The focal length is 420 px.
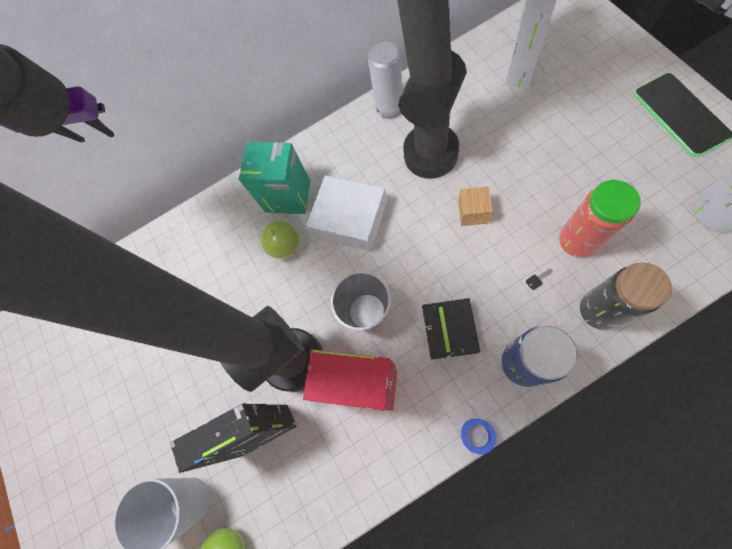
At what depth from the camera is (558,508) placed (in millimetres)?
1258

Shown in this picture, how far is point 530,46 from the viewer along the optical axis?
0.689 meters

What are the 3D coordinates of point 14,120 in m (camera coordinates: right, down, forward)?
(-0.344, -0.151, 0.409)

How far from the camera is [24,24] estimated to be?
0.490m

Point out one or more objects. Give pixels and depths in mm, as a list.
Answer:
- cube [475, 206]: 668 mm
- box [347, 213]: 691 mm
- cup [360, 301]: 689 mm

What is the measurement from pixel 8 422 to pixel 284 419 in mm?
501

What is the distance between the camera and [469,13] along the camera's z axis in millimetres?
862

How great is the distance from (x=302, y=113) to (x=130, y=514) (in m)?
0.729

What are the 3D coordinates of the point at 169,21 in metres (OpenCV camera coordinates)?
(-0.267, -0.345, 0.570)

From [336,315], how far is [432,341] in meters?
0.151

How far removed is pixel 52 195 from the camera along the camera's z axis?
2.270 feet

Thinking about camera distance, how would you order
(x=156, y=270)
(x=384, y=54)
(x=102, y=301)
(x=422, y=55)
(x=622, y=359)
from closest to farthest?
(x=102, y=301) → (x=156, y=270) → (x=422, y=55) → (x=622, y=359) → (x=384, y=54)

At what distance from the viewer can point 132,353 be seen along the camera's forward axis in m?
0.718

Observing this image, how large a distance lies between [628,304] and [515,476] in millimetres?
993

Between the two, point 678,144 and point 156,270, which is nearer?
point 156,270

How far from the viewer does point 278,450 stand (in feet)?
2.095

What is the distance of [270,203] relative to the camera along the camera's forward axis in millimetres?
725

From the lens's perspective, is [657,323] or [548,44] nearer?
[657,323]
